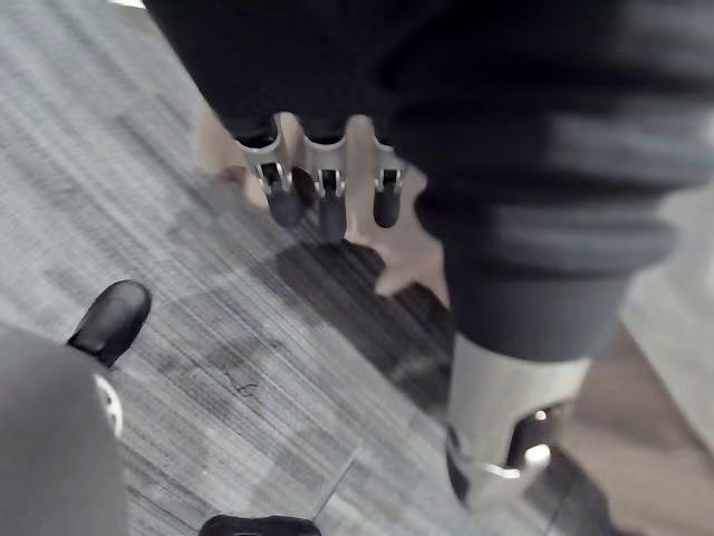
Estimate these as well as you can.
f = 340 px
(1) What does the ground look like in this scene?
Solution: It is a grey floor with a streaky, wood-like pattern.
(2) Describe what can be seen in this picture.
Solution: Dark robotic parts with metal joints and black fingertips fill much of the view, seen from very close. Behind them is a grey, streaked floor, with a pale beige object with an irregular outline partly hidden by the fingers. A ribbed black sleeve with a silver-coloured metal end is on the right.
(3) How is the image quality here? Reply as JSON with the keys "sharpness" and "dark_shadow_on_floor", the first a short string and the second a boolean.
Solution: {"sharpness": "soft and somewhat blurry", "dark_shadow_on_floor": true}
(4) Quick one: depth of the floor located at x=169, y=336? Reply in plain English.
Solution: Judging by eye, the floor located at x=169, y=336 is 0.534 metres from the camera.
(5) Let me know the depth of the surface at x=150, y=511. Reply in plain English.
Solution: In camera coordinates, the surface at x=150, y=511 has a depth of 0.508 metres.
